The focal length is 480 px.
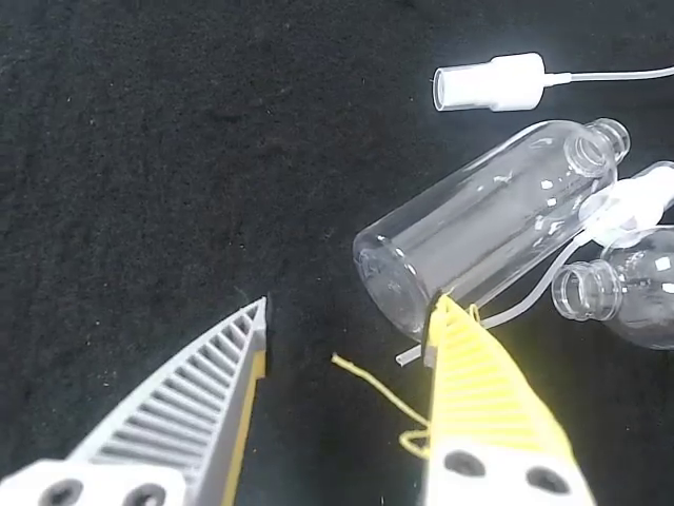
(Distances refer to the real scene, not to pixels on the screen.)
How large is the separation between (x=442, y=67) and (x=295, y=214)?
0.092 m

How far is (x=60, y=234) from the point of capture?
174 mm

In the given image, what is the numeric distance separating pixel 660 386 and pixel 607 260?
51 millimetres

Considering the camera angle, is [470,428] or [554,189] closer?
[470,428]

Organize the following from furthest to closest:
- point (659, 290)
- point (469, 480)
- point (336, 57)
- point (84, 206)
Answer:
point (336, 57)
point (84, 206)
point (659, 290)
point (469, 480)

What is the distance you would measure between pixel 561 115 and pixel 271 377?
6.71 inches

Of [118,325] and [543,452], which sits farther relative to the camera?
[118,325]

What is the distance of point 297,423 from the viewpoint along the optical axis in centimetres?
15.4

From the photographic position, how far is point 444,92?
201mm

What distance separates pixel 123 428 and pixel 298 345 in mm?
85

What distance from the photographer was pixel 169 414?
8.9 cm

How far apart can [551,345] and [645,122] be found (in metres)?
0.123

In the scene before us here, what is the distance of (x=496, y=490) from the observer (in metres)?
0.072

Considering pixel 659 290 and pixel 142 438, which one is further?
pixel 659 290

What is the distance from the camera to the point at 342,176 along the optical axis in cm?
19.4

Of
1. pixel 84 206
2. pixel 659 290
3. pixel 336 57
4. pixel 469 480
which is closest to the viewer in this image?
pixel 469 480

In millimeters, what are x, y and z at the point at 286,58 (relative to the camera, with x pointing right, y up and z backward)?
(-17, 85, -218)

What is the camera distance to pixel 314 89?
0.693 feet

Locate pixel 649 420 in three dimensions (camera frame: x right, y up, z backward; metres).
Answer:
(0.110, -0.059, -0.162)

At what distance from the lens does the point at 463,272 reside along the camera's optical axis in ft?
0.469

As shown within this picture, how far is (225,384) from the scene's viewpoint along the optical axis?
98mm

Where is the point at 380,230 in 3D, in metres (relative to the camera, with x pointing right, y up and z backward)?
(0.018, 0.005, -0.149)

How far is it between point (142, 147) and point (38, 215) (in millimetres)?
46
